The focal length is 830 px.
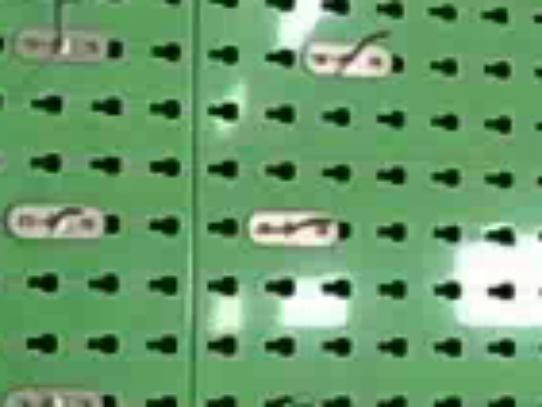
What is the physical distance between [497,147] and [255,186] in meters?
0.247

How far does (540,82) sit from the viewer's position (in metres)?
0.883

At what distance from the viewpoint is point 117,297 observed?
0.741 m

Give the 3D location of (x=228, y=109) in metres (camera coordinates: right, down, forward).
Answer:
(-0.044, -0.090, 0.815)

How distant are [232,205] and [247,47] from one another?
15.2 centimetres

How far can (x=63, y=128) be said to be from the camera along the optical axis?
75.3 cm

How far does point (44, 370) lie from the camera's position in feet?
2.350

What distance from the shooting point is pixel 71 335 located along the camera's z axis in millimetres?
727

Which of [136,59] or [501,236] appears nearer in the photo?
[136,59]

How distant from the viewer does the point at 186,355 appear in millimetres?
751

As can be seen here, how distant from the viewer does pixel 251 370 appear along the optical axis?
764 millimetres

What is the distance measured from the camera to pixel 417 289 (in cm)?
81.7

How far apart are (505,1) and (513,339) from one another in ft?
1.099

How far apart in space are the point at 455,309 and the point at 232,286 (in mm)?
215

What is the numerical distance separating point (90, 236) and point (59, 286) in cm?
5.4

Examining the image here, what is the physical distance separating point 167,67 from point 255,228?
172 mm

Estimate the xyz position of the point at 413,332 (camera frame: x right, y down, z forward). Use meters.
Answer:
(0.131, 0.124, 0.810)

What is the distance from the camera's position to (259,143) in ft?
2.620

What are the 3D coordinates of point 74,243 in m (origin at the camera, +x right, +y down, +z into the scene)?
(-0.180, 0.037, 0.740)
